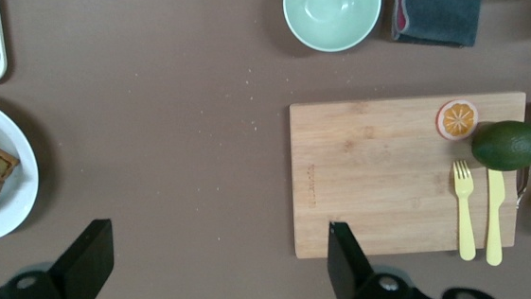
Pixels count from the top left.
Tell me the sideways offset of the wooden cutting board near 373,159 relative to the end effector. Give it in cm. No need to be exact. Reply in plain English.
Probably 19 cm right.

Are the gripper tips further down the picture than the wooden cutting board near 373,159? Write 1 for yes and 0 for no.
1.

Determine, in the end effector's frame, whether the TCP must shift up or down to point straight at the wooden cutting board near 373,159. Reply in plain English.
It's down in the gripper's frame.

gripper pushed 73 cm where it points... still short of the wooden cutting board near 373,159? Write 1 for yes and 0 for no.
0

